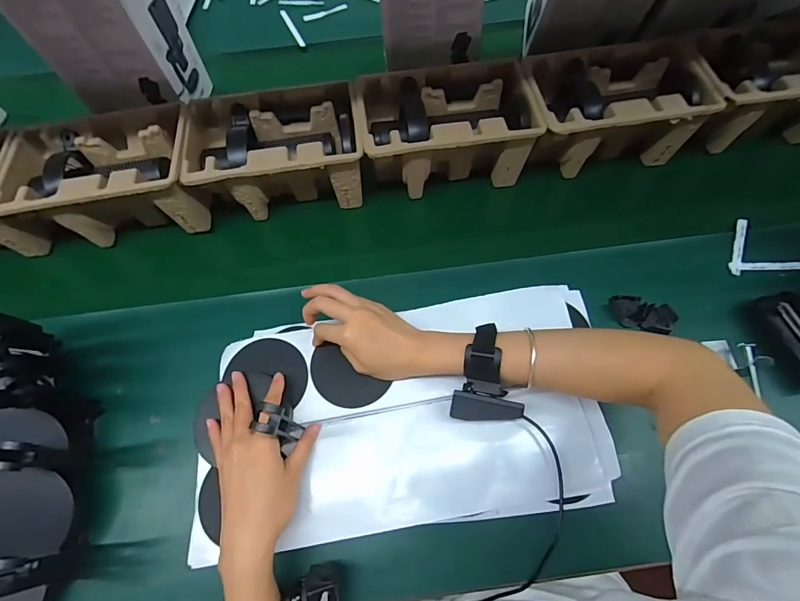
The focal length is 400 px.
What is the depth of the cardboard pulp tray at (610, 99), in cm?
55.7
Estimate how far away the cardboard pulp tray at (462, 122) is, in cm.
55.2
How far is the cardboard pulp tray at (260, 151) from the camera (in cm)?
54.4
